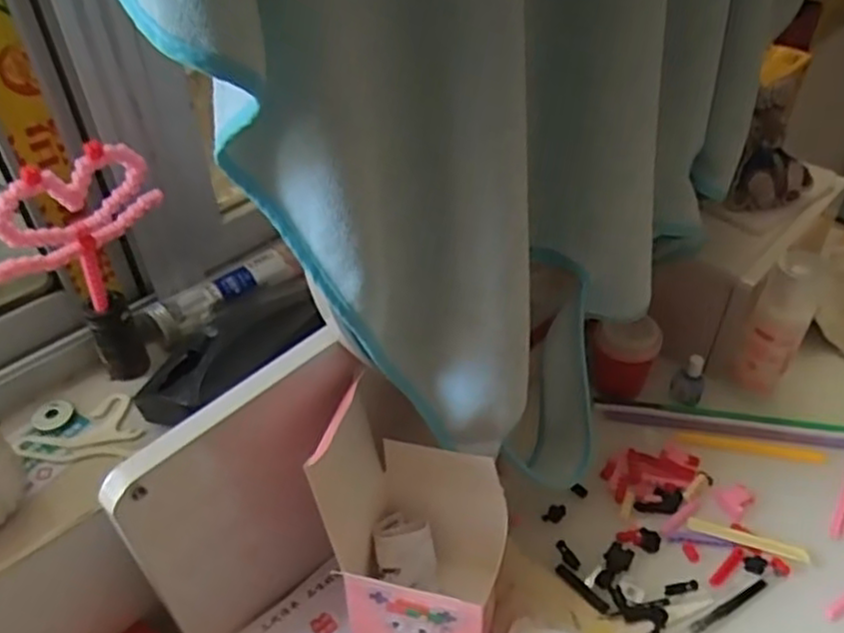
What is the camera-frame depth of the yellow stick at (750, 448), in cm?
64.0
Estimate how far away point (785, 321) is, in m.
0.61
